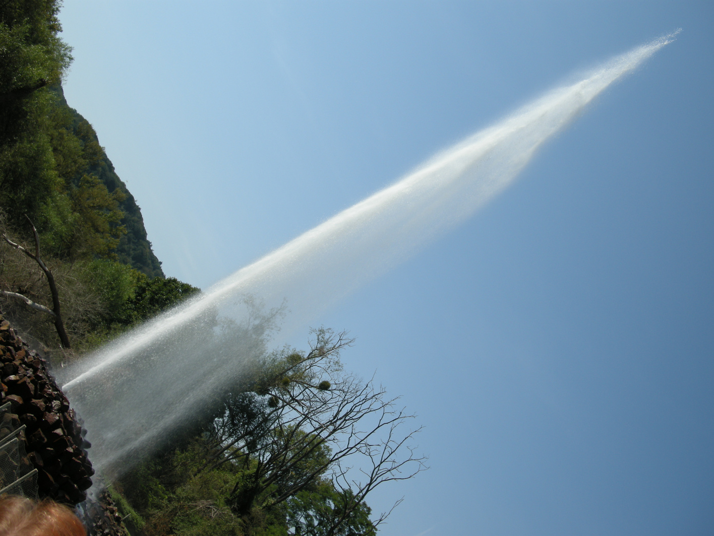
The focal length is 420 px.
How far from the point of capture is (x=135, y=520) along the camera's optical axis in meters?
14.7

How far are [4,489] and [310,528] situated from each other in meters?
18.0

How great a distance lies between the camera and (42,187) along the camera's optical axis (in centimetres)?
2208

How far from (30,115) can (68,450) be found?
19878 mm

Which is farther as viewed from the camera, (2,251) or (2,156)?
(2,156)

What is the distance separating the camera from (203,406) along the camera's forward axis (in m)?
21.7

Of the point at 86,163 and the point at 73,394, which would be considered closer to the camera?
the point at 73,394

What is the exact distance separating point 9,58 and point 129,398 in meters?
15.0

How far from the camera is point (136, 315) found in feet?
76.5

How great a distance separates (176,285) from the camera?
2597 centimetres

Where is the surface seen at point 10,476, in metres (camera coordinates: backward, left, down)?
(-5.62, 4.60, 2.76)

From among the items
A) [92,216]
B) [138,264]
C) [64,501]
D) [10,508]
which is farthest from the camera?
[138,264]

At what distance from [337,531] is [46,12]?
98.8ft

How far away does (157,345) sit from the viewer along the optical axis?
19.2m

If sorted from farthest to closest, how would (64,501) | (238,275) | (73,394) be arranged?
1. (238,275)
2. (73,394)
3. (64,501)

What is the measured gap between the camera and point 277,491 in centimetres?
2144

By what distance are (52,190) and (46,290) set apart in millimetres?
7871

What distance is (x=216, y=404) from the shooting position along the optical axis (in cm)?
2259

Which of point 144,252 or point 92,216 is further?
point 144,252

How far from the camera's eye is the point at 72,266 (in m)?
21.9

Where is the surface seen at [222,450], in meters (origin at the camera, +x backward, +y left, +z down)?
(-24.19, 7.65, 10.40)

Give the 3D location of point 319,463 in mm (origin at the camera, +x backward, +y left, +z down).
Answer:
(-22250, 1965, 10266)

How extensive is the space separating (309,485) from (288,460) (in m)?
3.46
